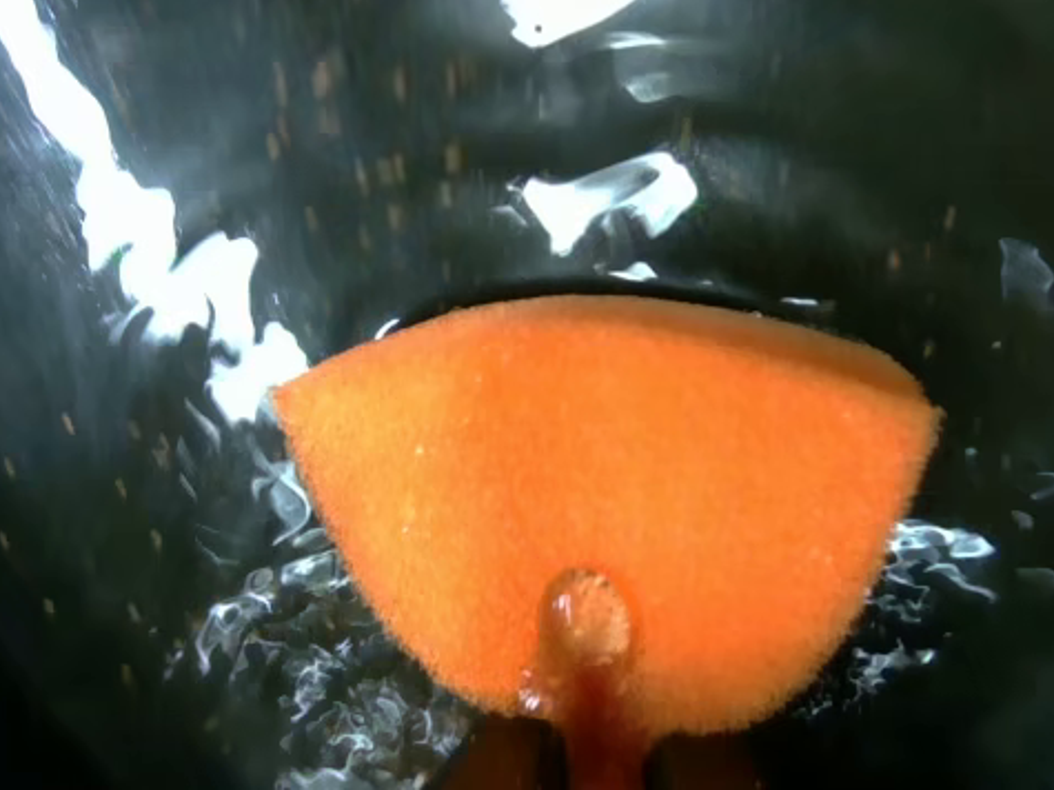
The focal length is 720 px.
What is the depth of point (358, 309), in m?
0.088
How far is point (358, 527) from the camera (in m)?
0.082
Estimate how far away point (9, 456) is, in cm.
9.5
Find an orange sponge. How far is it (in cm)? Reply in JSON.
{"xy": [666, 444], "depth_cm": 7.5}
